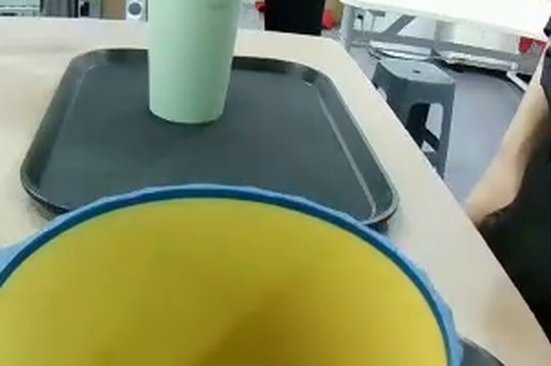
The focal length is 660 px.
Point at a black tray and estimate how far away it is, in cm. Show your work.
Location: (287, 139)
Edges: (39, 128), (367, 143)
Span in pixels = sqrt((367 - 39)^2 + (143 - 128)^2) = 328 px
Physical span: about 27.0 cm
Depth = focal length * physical span / span in pixels = 660 * 27.0 / 328 = 54.3 cm
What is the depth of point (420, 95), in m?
2.318
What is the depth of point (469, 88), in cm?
362.9
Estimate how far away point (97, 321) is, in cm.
12.9
